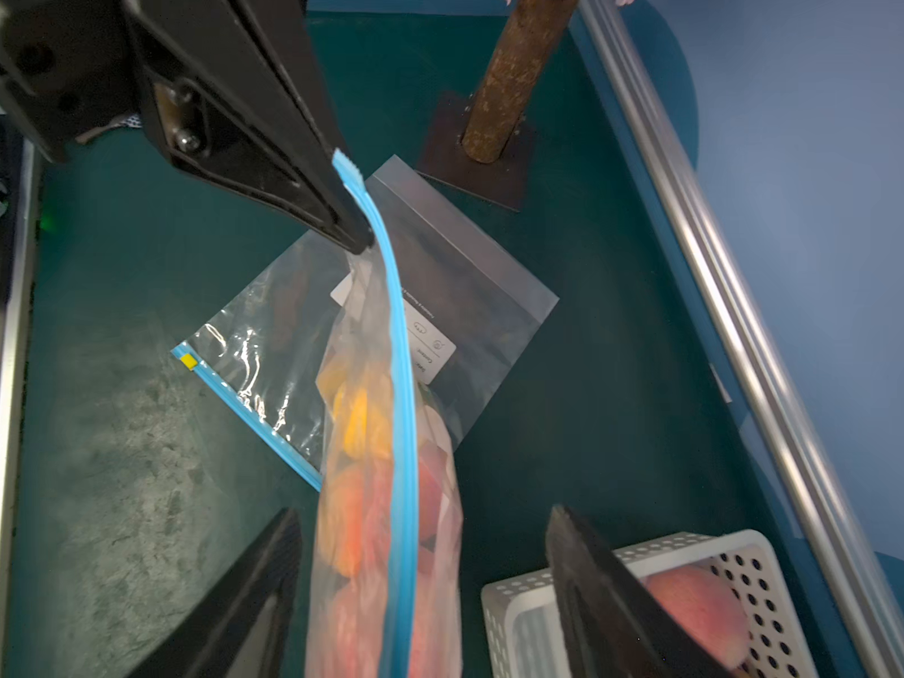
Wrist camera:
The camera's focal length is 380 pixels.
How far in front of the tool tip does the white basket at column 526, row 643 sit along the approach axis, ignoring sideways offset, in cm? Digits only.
12.6
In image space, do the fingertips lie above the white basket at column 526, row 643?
yes
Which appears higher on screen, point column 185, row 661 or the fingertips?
the fingertips
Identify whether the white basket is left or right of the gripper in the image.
right
